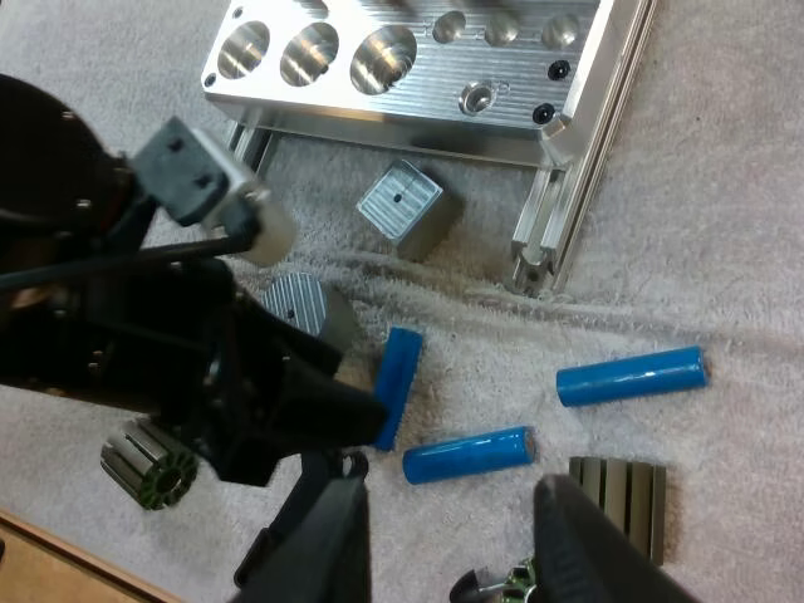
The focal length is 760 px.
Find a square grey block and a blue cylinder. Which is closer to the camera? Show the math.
Square grey block: pixel (408, 207), depth ≈ 40.9 cm
Blue cylinder: pixel (668, 371), depth ≈ 33.6 cm
Comparison: 33.6 < 40.9
Answer: blue cylinder
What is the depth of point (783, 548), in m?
0.309
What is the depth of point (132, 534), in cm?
47.1
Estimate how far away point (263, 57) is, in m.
0.460
